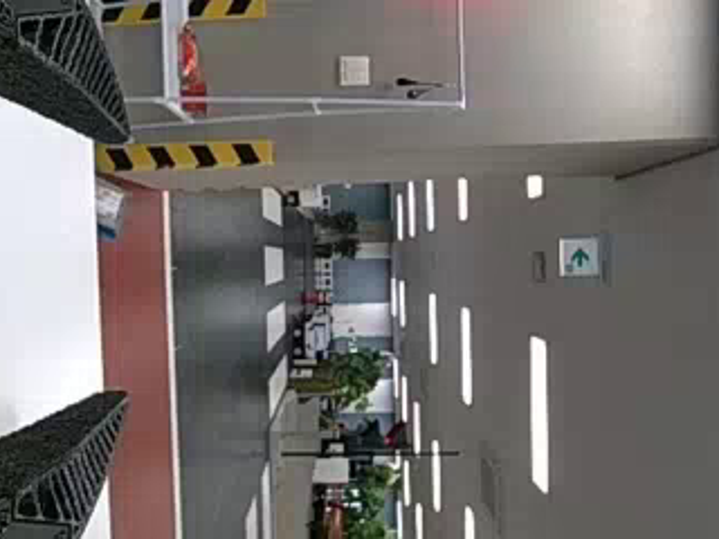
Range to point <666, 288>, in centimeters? 255.3
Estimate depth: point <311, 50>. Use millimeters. 2068
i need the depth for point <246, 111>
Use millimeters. 2029
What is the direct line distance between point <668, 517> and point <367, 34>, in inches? 110.2
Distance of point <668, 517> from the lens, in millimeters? 2604
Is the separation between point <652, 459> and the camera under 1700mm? No
